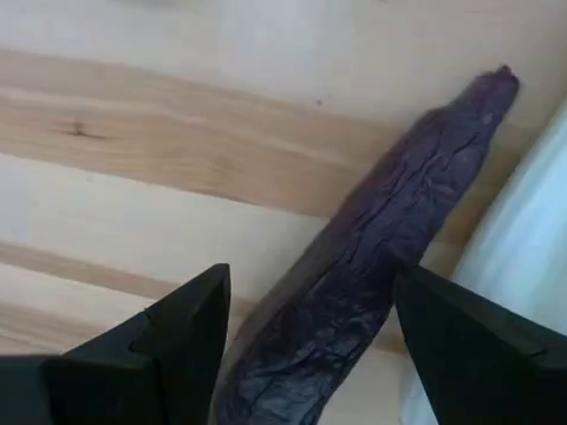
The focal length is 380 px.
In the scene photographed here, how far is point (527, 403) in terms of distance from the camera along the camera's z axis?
0.058 meters

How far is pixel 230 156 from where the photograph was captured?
0.418ft

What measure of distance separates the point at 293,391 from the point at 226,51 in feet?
0.344

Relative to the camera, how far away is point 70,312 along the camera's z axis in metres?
0.146

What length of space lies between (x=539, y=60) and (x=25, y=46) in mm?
166

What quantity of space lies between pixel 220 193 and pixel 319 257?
4.2cm

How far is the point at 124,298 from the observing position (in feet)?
0.464

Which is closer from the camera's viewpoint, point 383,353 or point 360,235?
point 360,235

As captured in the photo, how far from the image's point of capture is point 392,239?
10.6cm

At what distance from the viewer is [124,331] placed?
2.58 inches

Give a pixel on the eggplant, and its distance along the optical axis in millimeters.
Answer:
(393, 224), 106 millimeters

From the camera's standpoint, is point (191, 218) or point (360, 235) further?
point (191, 218)

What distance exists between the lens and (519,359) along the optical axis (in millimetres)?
59

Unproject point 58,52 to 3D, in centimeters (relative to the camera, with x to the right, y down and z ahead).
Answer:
(-7.8, -5.5, 13.0)

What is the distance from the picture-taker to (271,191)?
0.127m

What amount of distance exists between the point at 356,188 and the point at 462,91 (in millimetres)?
42

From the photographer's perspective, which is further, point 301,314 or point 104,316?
point 104,316

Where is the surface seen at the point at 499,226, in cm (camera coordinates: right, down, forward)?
(6.1, 0.4, 10.9)
